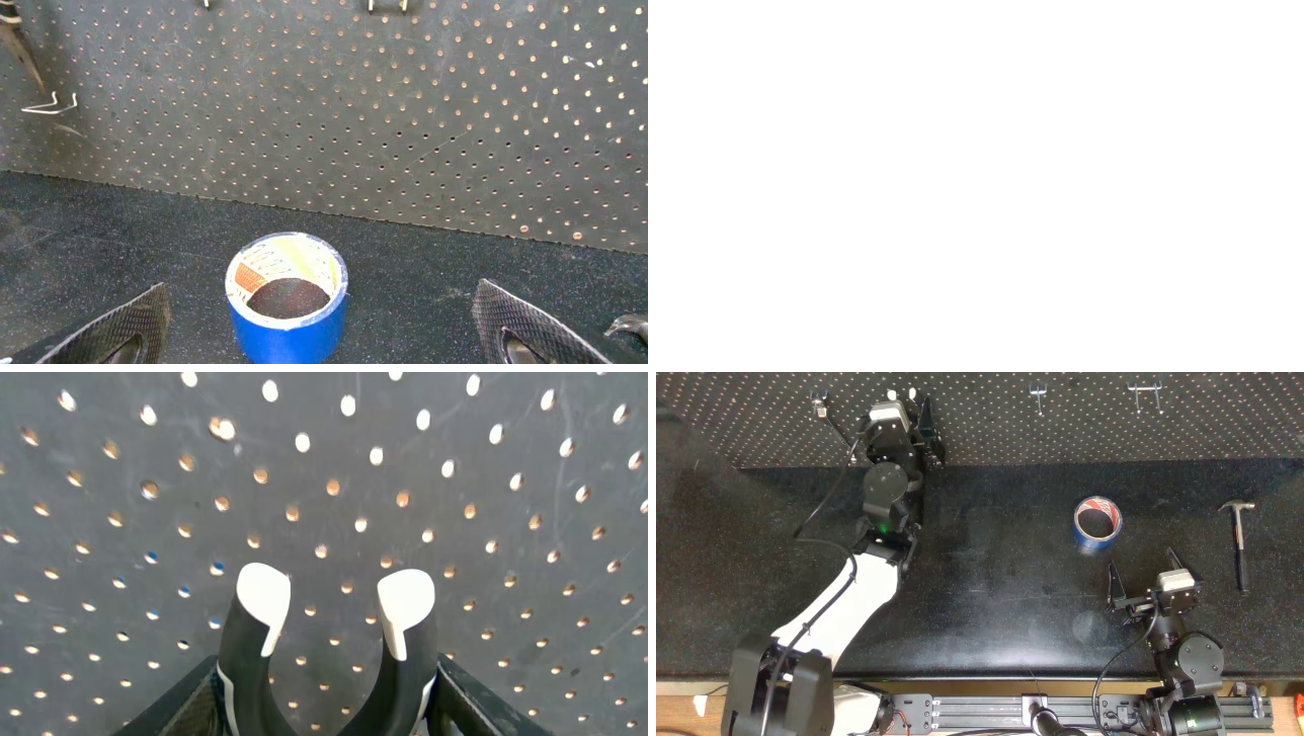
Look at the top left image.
[request] How far away is the tape roll at column 286, row 296 from the hand's fingertips in m? Roughly is fine. Leave out the unit.
[reply] 0.19
